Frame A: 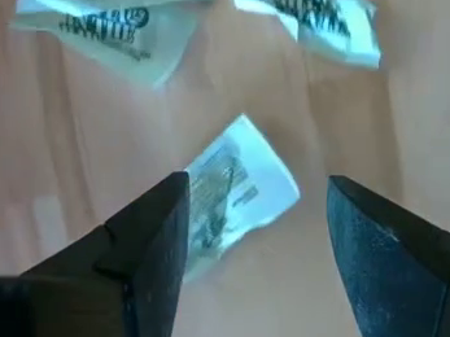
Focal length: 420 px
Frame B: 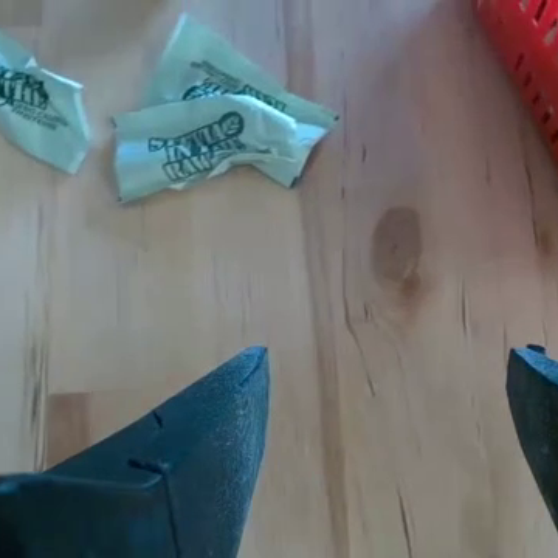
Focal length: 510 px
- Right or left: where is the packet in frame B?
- left
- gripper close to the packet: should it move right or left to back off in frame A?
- left
